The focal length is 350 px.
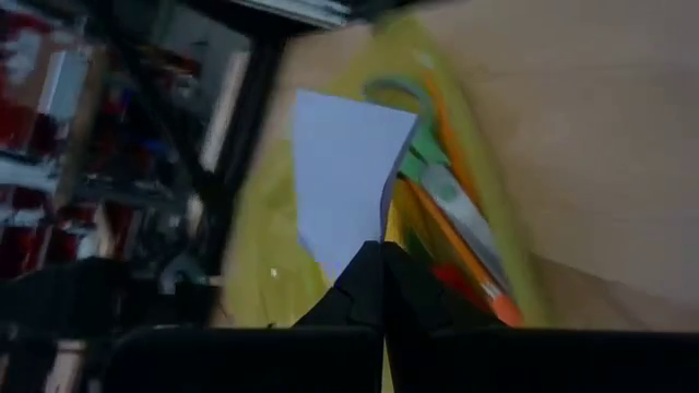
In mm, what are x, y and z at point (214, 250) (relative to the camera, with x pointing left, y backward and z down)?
(171, -438, 62)

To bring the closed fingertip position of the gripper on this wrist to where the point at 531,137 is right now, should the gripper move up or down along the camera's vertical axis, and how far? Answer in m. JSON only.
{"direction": "up", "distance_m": 0.053}

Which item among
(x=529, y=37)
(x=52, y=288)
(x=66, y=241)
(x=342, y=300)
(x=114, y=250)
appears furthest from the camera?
(x=66, y=241)

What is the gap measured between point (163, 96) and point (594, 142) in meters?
0.373

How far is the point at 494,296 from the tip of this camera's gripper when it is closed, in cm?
8.5

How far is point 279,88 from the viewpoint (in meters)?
0.429

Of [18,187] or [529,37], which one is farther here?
[18,187]

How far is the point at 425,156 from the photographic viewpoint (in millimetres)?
224

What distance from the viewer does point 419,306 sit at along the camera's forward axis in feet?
0.218

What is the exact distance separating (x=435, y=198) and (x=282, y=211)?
198 mm

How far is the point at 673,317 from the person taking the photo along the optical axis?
132mm

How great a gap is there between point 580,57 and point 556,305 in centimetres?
12.4

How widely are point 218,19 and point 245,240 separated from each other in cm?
24.7

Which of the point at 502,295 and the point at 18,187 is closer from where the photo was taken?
the point at 502,295

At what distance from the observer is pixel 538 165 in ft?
0.595

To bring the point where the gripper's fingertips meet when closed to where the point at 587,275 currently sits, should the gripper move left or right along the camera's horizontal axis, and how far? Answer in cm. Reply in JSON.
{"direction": "right", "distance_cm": 9.4}

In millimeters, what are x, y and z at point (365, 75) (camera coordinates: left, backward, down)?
(-10, -281, -99)

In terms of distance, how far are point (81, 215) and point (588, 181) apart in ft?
7.705

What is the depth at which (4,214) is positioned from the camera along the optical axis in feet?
5.323

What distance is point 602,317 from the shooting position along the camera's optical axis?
148 millimetres

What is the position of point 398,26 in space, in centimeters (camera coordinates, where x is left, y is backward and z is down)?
(-3.4, -26.2, -13.0)

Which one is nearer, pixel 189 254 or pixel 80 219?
pixel 189 254

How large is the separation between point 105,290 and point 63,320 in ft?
0.142

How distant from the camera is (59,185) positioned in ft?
5.766

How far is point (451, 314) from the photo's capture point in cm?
6.2

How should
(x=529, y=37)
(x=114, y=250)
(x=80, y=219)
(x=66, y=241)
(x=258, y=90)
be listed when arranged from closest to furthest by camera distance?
1. (x=529, y=37)
2. (x=258, y=90)
3. (x=114, y=250)
4. (x=80, y=219)
5. (x=66, y=241)

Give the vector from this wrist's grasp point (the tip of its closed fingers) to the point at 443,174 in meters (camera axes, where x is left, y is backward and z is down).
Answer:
(-0.045, -0.102, -0.035)
